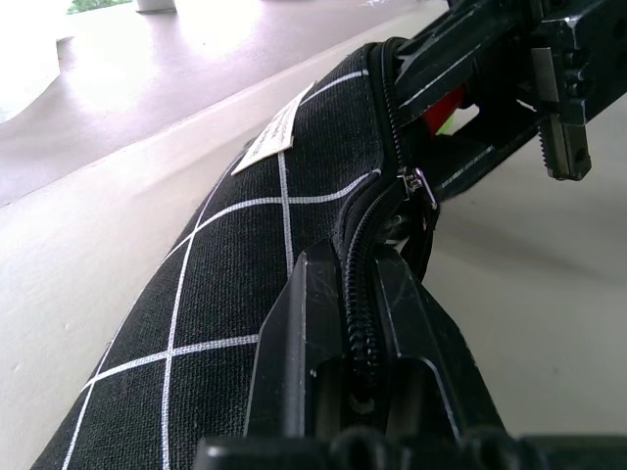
### how much further is the surface at (349, 230) than the surface at (442, 328) from the cam
A) 1.1 in
B) 2.1 in
A

### Does the surface at (91, 116) fall at a range of less than 17 in from the camera?
A) Yes
B) No
A

### Give me the range from the camera to the surface at (33, 402).
A) 5.0 in
B) 7.3 in
C) 3.4 in
D) 10.7 in
A

### I'd like the distance from the camera to the surface at (330, 118).
A) 2.9 in
B) 4.9 in
B

### From where the camera is, is the surface at (361, 15) the more distant one compared to the surface at (15, 258)?
A) No
B) Yes
B

### how far between the surface at (33, 402) and the surface at (330, 118)
A) 18.0 in
B) 33.1 in
C) 9.8 in
D) 5.4 in
D

